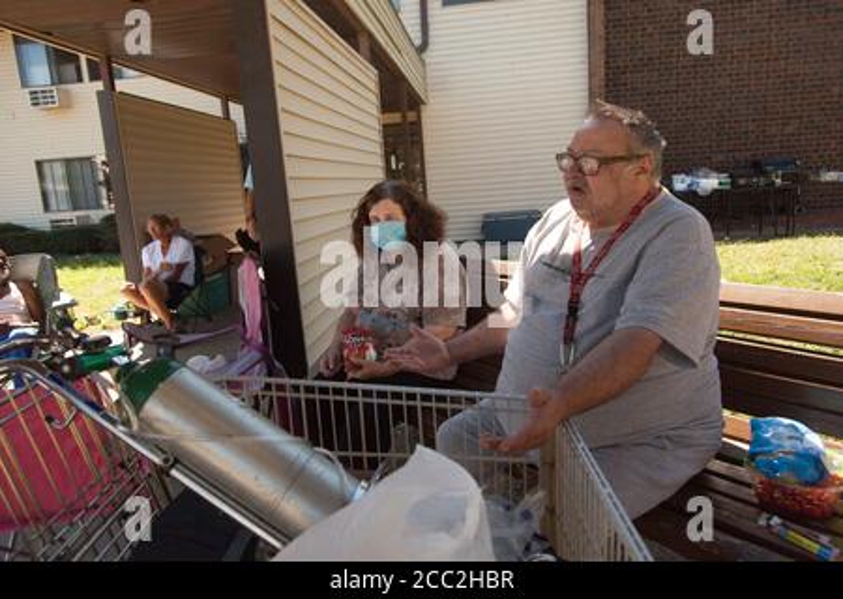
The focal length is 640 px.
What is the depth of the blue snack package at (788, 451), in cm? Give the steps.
Opposite edges: (747, 455), (826, 455)
Actual size ~ 24.6 cm
Size in the image = 826 - 747 = 79 px
Distance = focal length * actual size / size in the image = 640 * 24.6 / 79 = 199.3 cm
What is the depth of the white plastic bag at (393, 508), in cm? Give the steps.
Opposite edges: (272, 559), (495, 558)
Actual size ~ 35.0 cm
Size in the image = sqrt((495 - 272)**2 + (559 - 558)**2) = 223 px
Distance = focal length * actual size / size in the image = 640 * 35.0 / 223 = 100.4 cm
